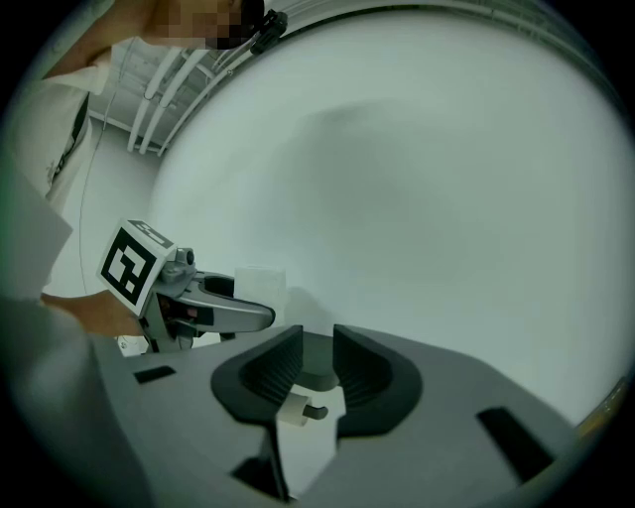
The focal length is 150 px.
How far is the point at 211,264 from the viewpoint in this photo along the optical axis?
33.1 cm

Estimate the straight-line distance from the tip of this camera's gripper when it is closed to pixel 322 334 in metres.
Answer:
0.122

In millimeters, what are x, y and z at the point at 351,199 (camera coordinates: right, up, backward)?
(48, 74, -207)

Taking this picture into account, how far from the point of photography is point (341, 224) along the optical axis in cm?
20.9

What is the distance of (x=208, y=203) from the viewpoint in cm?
36.8

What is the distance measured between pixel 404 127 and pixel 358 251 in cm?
21.6

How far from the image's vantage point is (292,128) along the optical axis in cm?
26.9

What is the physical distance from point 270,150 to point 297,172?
0.111 metres

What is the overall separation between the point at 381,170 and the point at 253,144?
0.323 meters

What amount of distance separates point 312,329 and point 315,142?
1.058 ft

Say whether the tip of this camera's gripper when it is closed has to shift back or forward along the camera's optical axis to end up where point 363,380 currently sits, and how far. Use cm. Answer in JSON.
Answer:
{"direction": "back", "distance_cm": 4.1}

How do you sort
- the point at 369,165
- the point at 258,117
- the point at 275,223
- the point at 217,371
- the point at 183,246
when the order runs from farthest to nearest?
the point at 183,246
the point at 258,117
the point at 275,223
the point at 369,165
the point at 217,371

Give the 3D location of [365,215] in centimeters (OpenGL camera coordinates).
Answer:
(6.4, 4.9, -19.7)

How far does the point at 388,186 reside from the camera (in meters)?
0.187

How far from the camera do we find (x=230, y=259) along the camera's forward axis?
0.986 ft

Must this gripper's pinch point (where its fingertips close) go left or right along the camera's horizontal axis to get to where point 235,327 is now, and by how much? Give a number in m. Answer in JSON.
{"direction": "left", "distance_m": 0.073}

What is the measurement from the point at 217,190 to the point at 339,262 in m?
0.389

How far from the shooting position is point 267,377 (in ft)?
0.201

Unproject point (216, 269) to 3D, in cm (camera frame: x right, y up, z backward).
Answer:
(-24.5, -4.3, -32.0)

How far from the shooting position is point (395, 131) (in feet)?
0.610

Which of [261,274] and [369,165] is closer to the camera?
[261,274]

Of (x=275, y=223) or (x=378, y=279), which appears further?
(x=275, y=223)

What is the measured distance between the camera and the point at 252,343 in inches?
2.74

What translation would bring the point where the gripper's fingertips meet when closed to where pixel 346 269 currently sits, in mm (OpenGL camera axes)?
(45, 29, -95)

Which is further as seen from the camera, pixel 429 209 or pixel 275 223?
pixel 275 223

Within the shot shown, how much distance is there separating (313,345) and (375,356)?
0.140 meters

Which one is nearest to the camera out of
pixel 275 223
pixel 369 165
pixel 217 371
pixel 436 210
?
pixel 217 371
